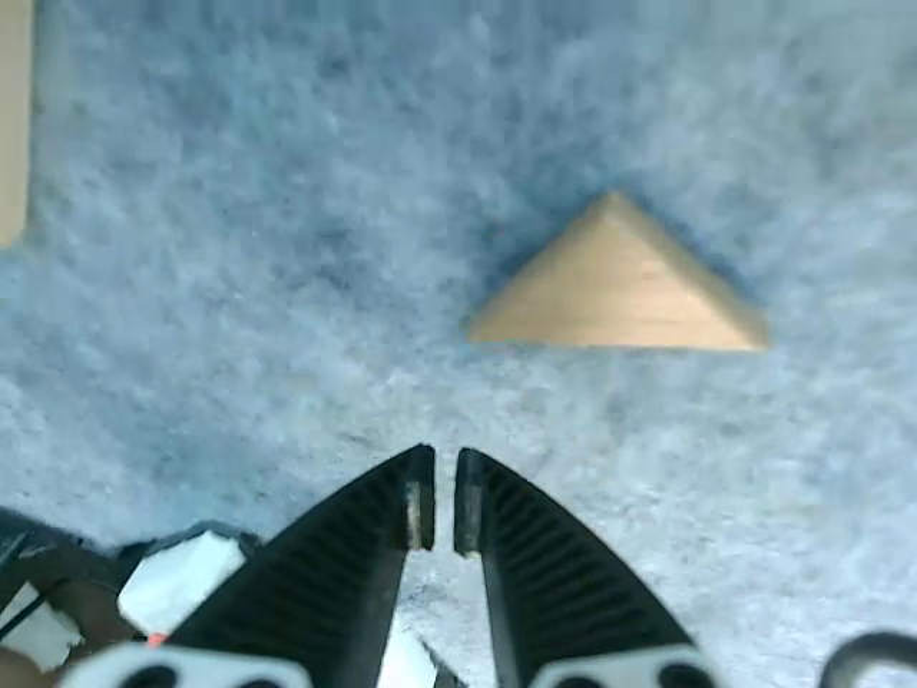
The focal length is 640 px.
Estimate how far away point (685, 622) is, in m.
0.168
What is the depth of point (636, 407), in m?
0.123
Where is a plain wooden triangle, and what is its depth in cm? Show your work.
Position in the image: (616, 291)
Opposite edges: (617, 346), (622, 195)
Size in the image = √((622 - 617)² + (346 - 195)²) = 151 px
Physical size ≈ 2.4 cm
Depth = focal length · physical size / size in the image = 640 · 2.4 / 151 = 10.2 cm
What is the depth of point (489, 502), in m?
0.111
